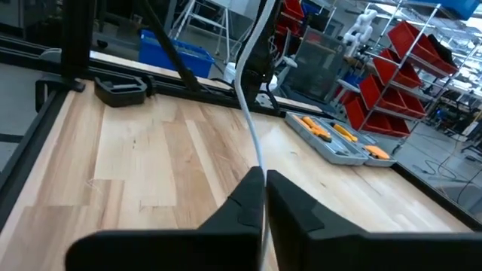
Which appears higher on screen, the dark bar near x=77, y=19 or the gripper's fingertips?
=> the dark bar near x=77, y=19
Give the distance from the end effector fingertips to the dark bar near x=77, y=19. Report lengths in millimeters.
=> 442 millimeters
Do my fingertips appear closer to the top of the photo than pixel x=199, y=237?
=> yes
